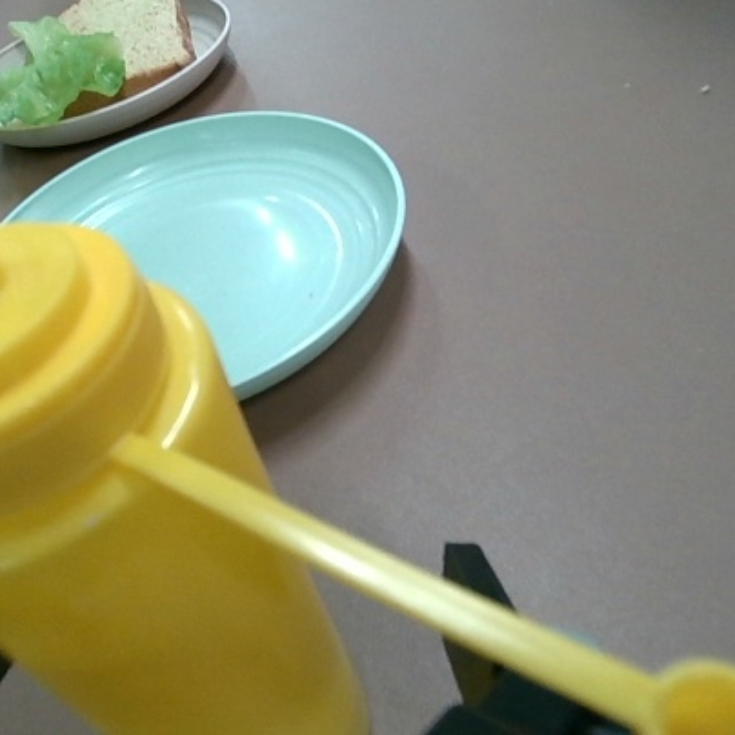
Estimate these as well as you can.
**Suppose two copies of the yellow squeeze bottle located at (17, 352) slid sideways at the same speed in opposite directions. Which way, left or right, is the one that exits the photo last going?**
Right.

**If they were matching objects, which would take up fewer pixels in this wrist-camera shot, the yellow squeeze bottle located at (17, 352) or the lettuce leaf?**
The lettuce leaf.

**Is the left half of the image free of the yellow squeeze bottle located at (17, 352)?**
No.

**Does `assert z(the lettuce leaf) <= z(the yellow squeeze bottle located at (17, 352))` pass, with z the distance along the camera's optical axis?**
No.

